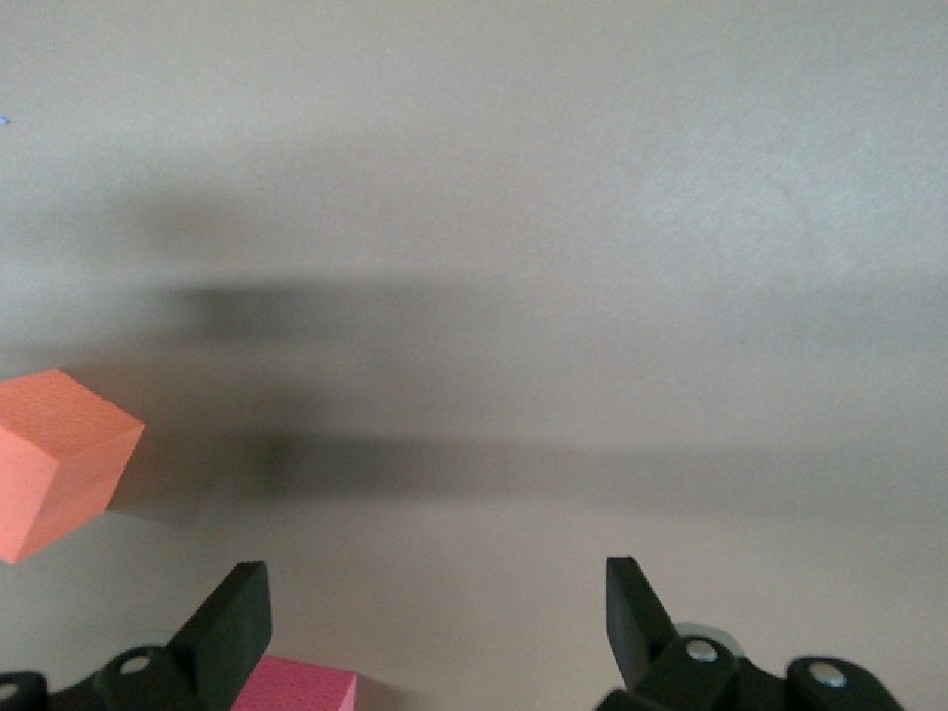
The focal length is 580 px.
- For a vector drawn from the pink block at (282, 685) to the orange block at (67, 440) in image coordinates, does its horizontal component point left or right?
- Left
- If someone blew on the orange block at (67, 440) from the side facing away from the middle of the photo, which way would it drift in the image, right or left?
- Right
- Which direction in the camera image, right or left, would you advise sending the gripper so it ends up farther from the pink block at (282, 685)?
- Right
